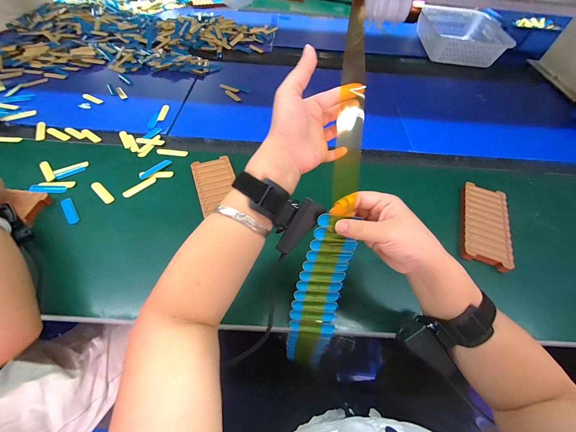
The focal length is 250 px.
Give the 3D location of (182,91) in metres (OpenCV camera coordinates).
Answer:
(-0.277, -0.328, 0.665)

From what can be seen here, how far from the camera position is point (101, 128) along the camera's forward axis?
21.61 inches

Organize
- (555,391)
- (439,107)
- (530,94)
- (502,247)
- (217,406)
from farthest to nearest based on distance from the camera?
(439,107) > (530,94) > (502,247) > (555,391) > (217,406)

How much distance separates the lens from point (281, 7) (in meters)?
1.214

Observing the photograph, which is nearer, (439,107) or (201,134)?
(201,134)

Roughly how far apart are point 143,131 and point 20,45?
52.0 cm

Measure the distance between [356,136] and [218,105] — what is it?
0.464m

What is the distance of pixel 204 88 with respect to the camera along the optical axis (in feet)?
2.215

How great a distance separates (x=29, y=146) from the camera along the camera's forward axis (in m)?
0.505

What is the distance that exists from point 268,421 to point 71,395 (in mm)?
346

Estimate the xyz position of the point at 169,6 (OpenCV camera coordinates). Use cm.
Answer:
(-47.8, -84.2, 101.6)

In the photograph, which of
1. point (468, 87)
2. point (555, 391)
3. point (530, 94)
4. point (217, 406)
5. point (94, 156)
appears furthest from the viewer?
point (468, 87)

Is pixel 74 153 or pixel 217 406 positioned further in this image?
pixel 74 153

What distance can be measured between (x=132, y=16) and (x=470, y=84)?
1.217m

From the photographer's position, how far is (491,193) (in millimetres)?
488

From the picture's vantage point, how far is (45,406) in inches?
16.40

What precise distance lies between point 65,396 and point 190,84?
2.358 ft

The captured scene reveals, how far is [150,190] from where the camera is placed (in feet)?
1.531

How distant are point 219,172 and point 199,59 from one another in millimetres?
482

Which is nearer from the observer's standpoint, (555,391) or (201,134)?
(555,391)

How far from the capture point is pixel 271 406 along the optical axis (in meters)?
0.462

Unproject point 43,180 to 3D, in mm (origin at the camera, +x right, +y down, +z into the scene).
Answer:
(-444, -64, 459)

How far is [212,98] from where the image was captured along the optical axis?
64.9 cm
